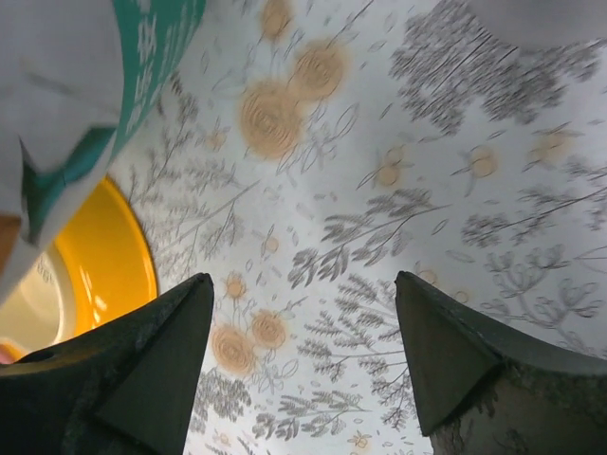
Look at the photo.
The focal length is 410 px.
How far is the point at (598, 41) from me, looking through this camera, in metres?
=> 0.165 m
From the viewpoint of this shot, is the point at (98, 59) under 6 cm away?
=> no
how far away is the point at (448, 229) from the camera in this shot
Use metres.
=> 0.213 m
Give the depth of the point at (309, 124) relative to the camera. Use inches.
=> 9.2 in
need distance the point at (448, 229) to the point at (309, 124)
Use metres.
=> 0.095 m
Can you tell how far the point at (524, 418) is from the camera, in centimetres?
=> 6.1 cm
